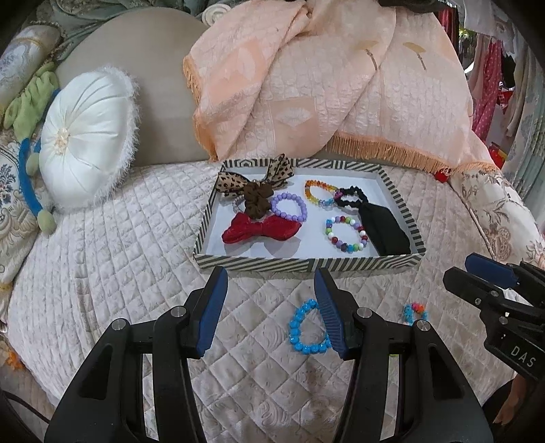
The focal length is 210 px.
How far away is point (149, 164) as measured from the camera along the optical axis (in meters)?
0.530

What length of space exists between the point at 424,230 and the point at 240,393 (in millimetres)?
391

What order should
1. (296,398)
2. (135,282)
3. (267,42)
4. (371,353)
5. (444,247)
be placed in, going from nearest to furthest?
(371,353) → (296,398) → (135,282) → (444,247) → (267,42)

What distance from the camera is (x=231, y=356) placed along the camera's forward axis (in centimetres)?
19.7

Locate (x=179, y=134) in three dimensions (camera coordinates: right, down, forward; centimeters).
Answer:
(-23.5, -23.1, 47.8)

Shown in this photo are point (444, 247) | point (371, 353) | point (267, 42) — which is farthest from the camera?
point (267, 42)

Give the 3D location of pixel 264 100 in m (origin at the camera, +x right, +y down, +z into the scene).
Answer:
(-0.011, -0.262, 0.396)

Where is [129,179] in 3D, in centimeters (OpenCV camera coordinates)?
(-37.0, -11.7, 45.9)

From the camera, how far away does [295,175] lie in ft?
1.375

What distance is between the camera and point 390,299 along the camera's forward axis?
237mm

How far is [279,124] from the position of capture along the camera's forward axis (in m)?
0.417

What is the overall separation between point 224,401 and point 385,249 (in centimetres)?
28.5

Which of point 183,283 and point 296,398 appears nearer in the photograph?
point 296,398

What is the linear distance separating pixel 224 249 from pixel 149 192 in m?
0.256

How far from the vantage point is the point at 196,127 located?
39.2cm

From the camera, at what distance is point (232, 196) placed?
36.2 centimetres

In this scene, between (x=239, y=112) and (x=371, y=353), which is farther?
(x=239, y=112)

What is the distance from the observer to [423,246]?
25.1 cm

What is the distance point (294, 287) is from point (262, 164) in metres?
0.252

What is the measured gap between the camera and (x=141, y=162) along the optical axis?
1.721 feet

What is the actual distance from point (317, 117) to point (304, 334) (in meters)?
0.388

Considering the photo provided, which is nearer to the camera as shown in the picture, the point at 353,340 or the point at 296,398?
the point at 353,340

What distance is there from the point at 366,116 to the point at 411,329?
441 millimetres
